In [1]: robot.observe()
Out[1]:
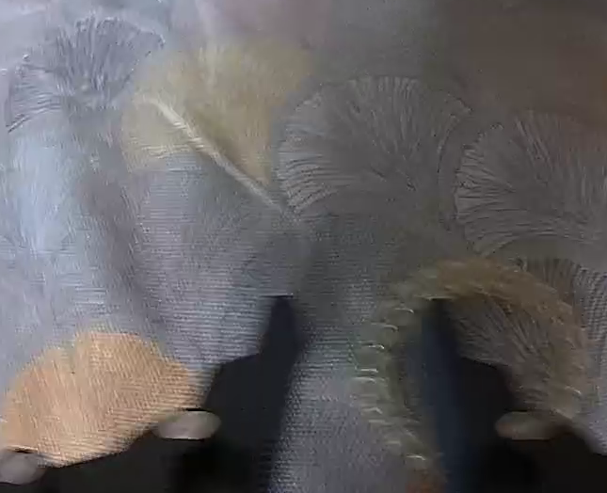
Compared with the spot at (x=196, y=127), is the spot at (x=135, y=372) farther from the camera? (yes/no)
No
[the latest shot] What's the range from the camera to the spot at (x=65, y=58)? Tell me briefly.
I'd say 168 millimetres.
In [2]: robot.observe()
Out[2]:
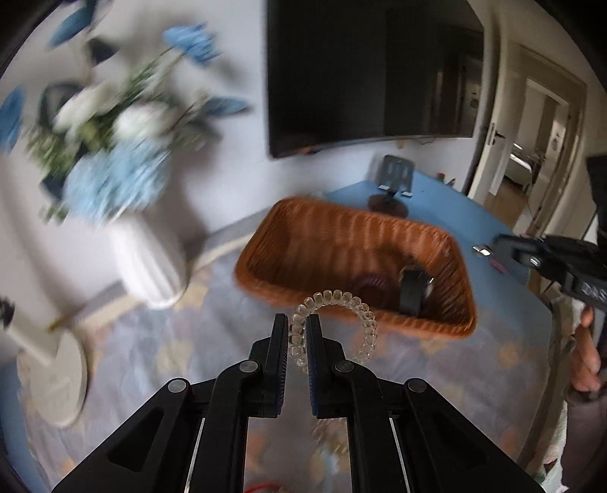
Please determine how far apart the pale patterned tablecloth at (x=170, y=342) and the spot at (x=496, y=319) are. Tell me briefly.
Approximately 482 millimetres.
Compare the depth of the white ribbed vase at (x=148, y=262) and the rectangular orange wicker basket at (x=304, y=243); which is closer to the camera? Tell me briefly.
the white ribbed vase
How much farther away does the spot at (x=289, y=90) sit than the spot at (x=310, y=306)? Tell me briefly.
The spot at (x=289, y=90) sits 76 millimetres further back.
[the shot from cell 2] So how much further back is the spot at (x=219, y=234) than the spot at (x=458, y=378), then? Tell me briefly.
My estimate is 162 millimetres.
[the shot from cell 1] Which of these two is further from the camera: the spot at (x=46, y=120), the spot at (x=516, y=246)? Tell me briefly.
Looks like the spot at (x=46, y=120).
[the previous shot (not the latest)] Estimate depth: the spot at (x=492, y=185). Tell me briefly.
Approximately 144 millimetres.
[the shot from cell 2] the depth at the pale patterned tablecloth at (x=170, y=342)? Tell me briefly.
It's 249 millimetres away.
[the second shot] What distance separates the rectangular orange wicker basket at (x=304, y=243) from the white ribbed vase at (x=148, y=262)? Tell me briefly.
About 229 millimetres, straight-line.
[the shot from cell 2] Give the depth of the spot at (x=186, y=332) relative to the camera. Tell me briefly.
About 261 millimetres.
